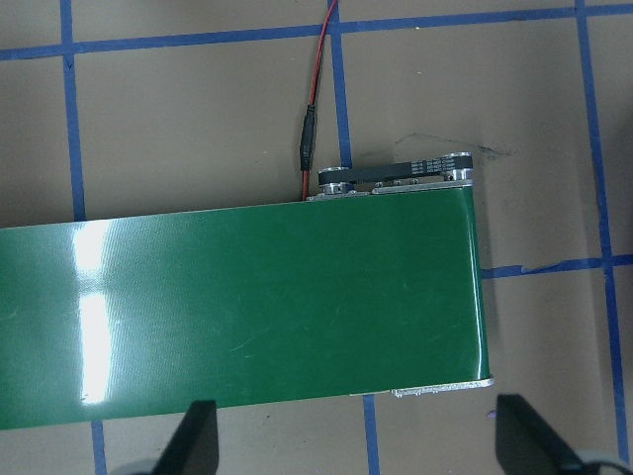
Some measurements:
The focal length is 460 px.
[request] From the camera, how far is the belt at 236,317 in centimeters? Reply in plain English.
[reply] Roughly 34.8 cm from the viewpoint.
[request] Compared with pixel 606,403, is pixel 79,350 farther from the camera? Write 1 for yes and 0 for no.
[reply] 0
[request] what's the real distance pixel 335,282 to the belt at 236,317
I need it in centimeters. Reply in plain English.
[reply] Close to 8.0 cm.
